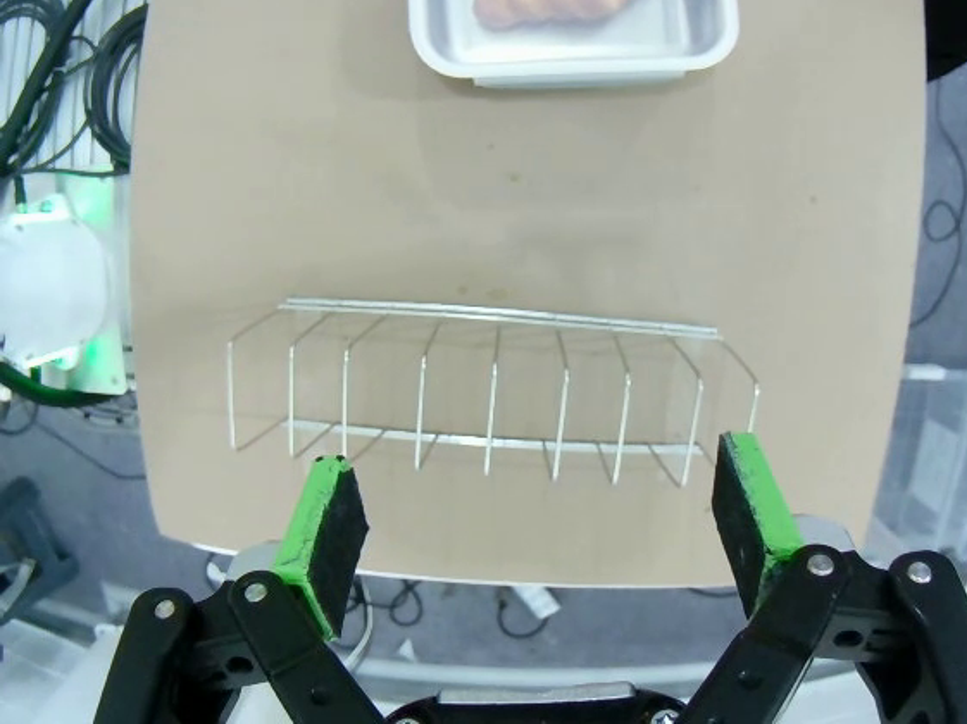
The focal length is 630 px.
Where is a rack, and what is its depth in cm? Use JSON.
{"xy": [423, 378], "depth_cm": 42.0}
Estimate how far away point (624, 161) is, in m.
0.41
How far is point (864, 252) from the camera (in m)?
0.42
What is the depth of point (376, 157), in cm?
40.4
